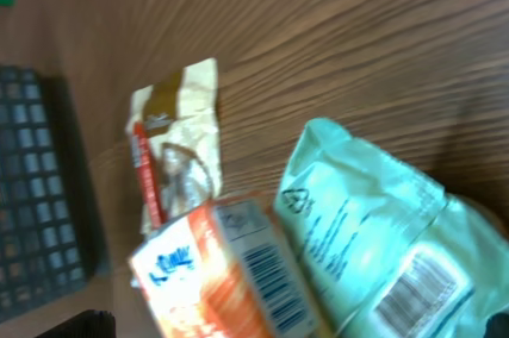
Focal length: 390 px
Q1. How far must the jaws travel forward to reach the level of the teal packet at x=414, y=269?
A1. 13 mm.

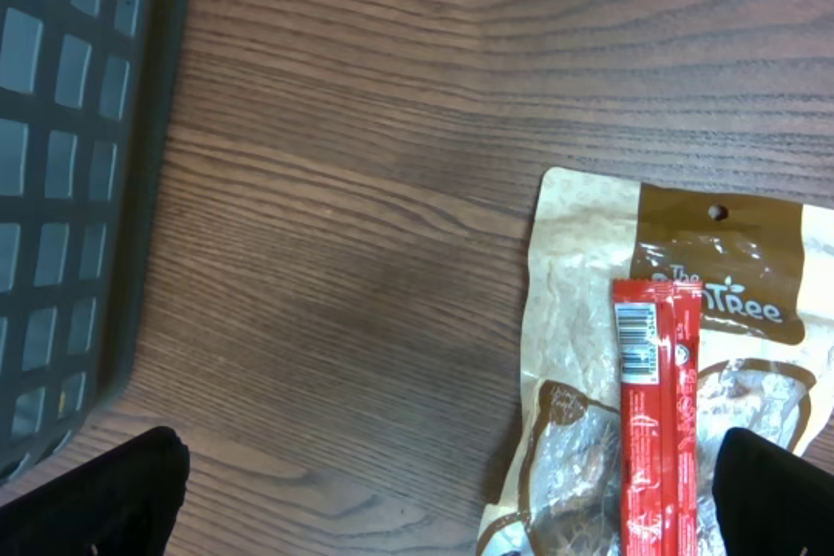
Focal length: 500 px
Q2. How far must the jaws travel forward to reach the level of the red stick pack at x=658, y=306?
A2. 107 mm.

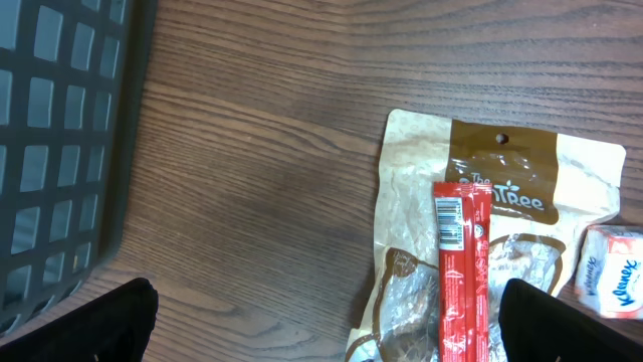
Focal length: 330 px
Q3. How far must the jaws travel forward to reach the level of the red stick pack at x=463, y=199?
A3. 107 mm.

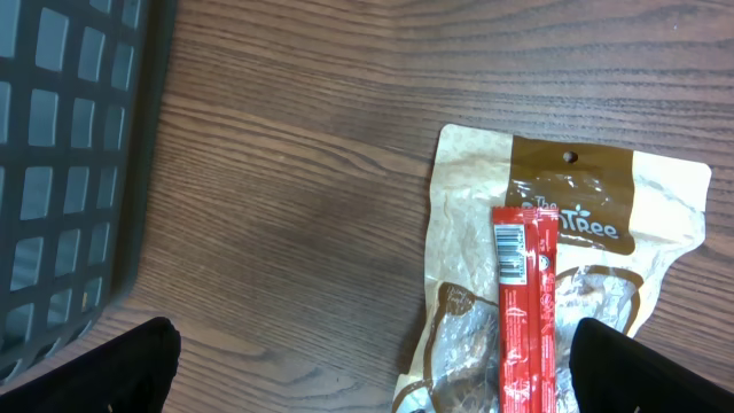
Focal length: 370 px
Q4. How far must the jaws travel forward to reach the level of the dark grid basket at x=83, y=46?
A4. 131 mm.

